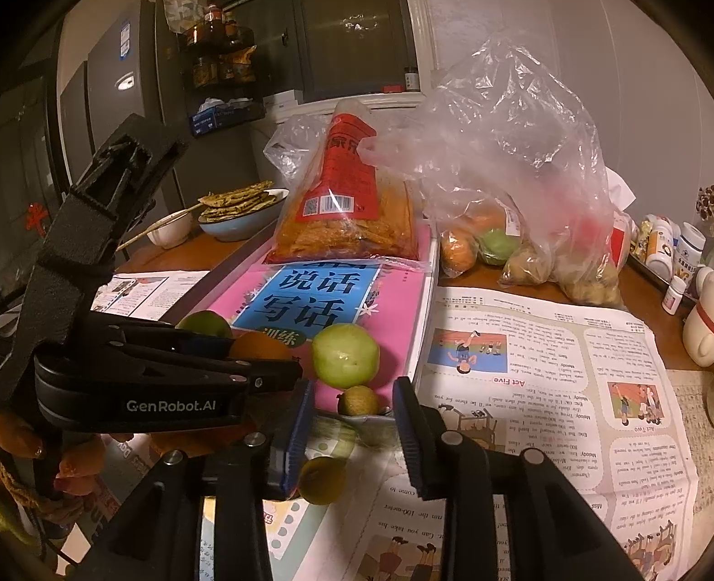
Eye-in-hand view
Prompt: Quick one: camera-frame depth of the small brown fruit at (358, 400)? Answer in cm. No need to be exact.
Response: 13 cm

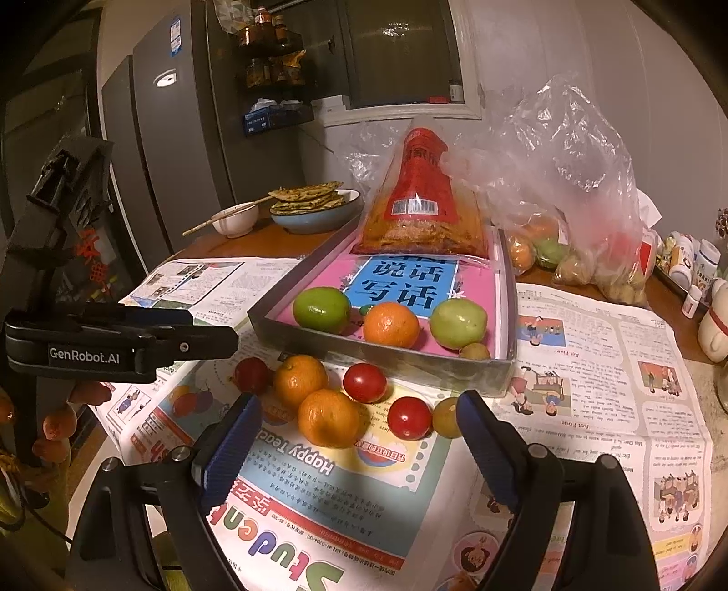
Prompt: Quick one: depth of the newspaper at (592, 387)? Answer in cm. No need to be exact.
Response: 17 cm

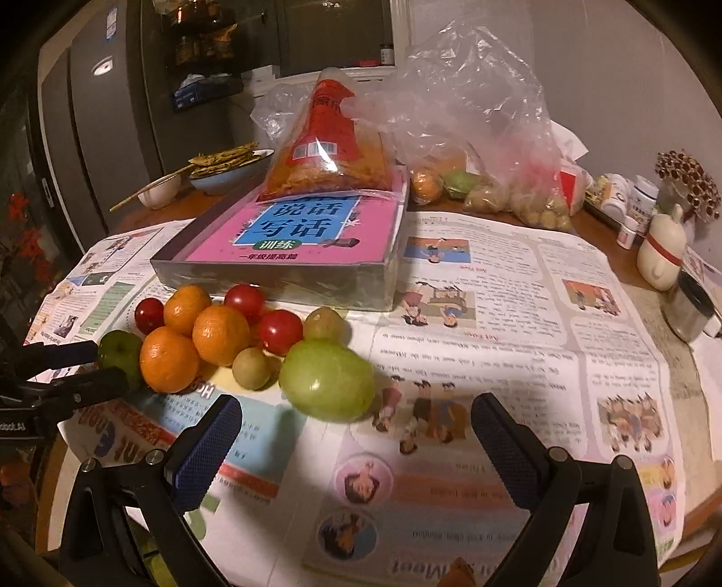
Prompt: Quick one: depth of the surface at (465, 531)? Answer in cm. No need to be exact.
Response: 9 cm

